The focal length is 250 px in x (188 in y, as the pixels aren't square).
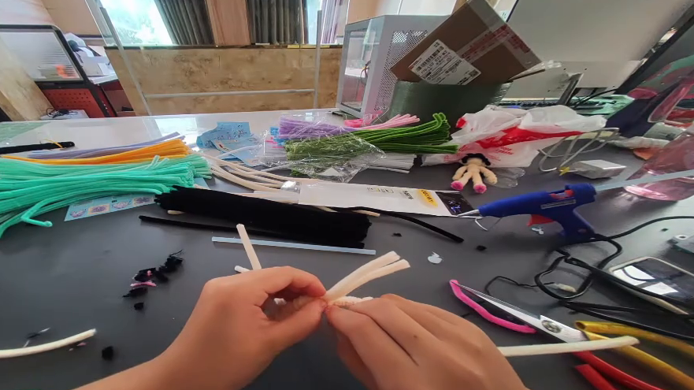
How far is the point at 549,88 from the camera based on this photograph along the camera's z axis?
1.07 metres

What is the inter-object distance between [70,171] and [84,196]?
76 millimetres

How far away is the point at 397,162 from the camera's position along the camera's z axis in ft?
1.73

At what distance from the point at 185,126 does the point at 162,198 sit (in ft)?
8.86

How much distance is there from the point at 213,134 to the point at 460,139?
55.8 cm

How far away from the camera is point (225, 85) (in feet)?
6.85

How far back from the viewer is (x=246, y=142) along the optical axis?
2.171 ft

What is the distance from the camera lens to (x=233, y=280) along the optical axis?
133mm

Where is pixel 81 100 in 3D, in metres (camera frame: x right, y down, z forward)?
(-2.941, -1.429, 2.324)

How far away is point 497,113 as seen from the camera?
0.57m

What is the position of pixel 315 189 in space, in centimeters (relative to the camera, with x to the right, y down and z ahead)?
(-5.2, -1.1, 40.1)

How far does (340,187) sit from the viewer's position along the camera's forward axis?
1.367 ft

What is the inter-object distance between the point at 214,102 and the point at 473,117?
7.452 feet

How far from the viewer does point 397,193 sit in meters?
0.43

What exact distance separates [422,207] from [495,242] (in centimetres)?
10.4

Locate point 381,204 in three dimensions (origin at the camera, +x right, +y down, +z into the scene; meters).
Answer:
(0.048, 0.020, 0.387)

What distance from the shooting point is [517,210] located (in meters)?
0.36

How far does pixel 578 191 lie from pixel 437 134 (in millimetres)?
264
